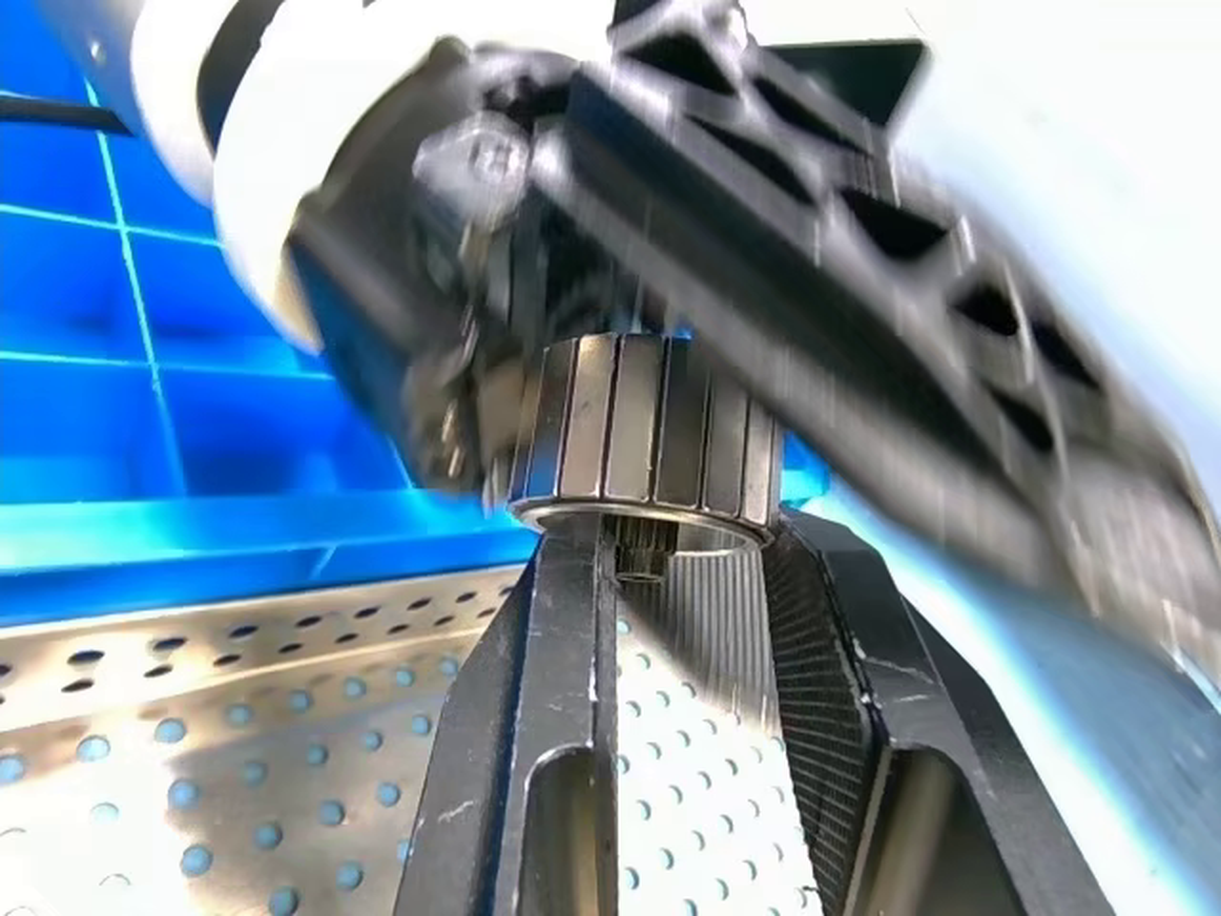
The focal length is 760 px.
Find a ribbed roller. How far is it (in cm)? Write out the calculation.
Pixel: (634, 434)
Opposite edges: (638, 518), (671, 339)
Apparent size = √((671 − 638)² + (518 − 339)²) = 182 px
True size ≈ 2.1 cm
Distance from the camera = focal length × true size / apparent size = 760 × 2.1 / 182 = 8.8 cm
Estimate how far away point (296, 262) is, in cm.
8.8
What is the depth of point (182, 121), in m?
0.10
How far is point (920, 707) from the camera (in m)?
0.06
